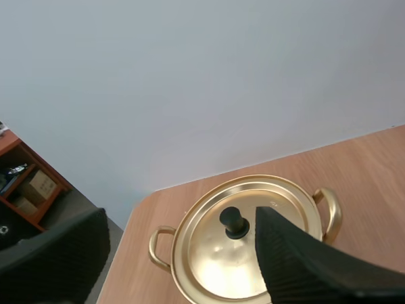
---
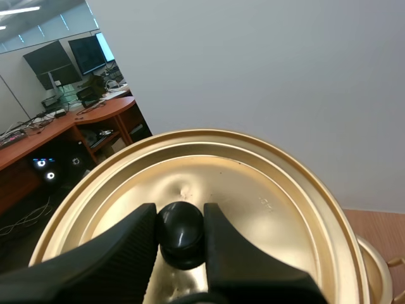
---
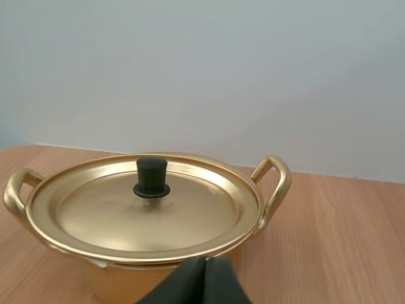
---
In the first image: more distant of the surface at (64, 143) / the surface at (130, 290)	the surface at (64, 143)
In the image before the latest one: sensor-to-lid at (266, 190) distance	15.3cm
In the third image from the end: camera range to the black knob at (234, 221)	26.7cm
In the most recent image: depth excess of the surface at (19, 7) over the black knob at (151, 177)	17.8cm
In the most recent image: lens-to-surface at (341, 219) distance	39.4cm
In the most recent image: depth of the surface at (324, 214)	40.1cm
